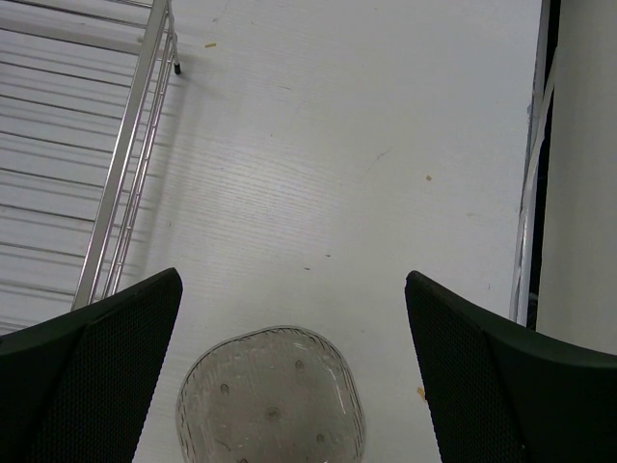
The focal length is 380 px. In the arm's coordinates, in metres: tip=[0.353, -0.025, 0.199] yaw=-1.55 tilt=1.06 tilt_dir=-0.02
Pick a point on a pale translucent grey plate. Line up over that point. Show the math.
Pale translucent grey plate: at (268, 395)
Where the gripper would land: (286, 292)
Gap right in the picture: about -0.014 m
Gap up in the picture: about -0.087 m
Picture right, in the arm's axes = (cos(yaw), sin(yaw)) = (cos(-1.55), sin(-1.55)) = (0.021, -1.000)
Picture up, in the arm's axes = (-sin(yaw), cos(yaw)) = (1.000, 0.021)
Move = gap right * picture right + gap up * picture up = -0.014 * (0.021, -1.000) + (-0.087) * (1.000, 0.021) = (-0.087, 0.012) m
Target = tip + move = (0.353, -0.025) + (-0.087, 0.012) = (0.266, -0.013) m
Distance to move = sqrt((-0.087)^2 + 0.012^2) = 0.088 m
Already lined up (within 0.02 m)? 0.088 >= 0.02, so no
